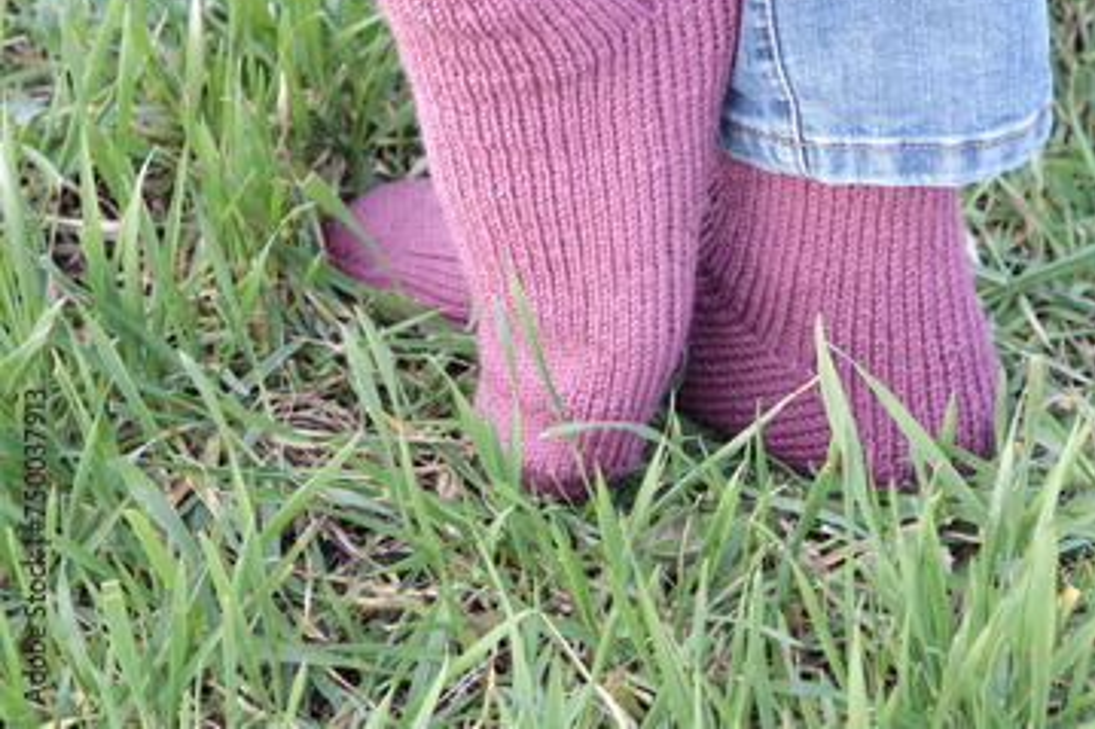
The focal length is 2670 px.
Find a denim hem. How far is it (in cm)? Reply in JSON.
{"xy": [892, 157], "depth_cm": 97.0}
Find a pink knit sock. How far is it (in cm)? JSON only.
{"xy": [568, 108], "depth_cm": 98.0}
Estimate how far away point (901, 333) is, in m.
1.06
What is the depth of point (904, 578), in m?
0.94
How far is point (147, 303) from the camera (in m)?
1.13
